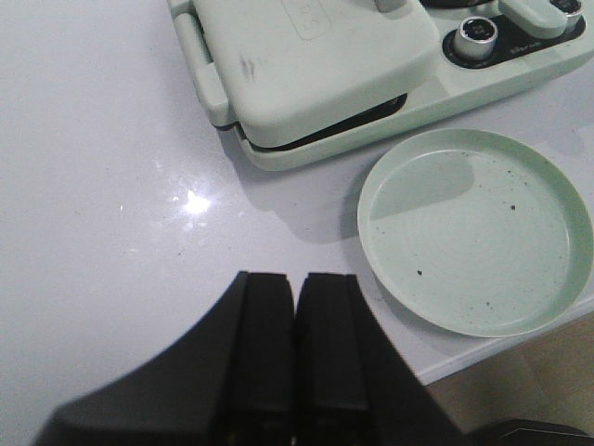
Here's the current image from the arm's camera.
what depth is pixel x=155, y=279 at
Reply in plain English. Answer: Along the camera's viewing axis, pixel x=155, y=279 is 38.6 cm out.
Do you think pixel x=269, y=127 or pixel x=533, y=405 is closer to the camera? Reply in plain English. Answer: In the depth comparison of pixel x=269, y=127 and pixel x=533, y=405, the closer one is pixel x=269, y=127.
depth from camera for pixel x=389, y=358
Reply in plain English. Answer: In this image, the depth of pixel x=389, y=358 is roughly 8.3 cm.
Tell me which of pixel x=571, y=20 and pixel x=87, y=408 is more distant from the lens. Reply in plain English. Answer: Of pixel x=571, y=20 and pixel x=87, y=408, the one sitting further away is pixel x=571, y=20.
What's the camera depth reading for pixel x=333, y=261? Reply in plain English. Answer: Looking through the camera, pixel x=333, y=261 is about 38.5 cm away.
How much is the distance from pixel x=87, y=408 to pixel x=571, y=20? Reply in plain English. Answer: Pixel x=87, y=408 and pixel x=571, y=20 sit about 46.2 cm from each other.
